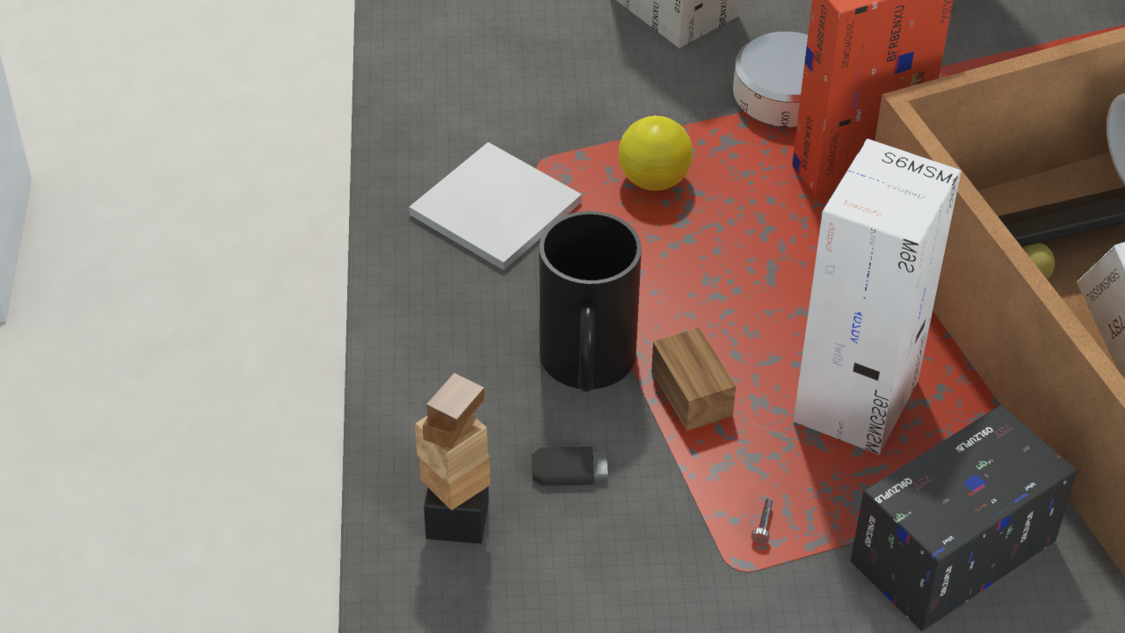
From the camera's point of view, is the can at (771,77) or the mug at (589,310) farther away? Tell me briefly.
The can, I'd say.
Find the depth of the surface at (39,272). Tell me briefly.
Somewhere near 2.61m.
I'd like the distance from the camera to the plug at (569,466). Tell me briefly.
Maybe 1.39m.
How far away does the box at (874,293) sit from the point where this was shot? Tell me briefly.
Somewhere near 1.30m.
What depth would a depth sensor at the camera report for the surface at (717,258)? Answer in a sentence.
It's about 1.53m away.
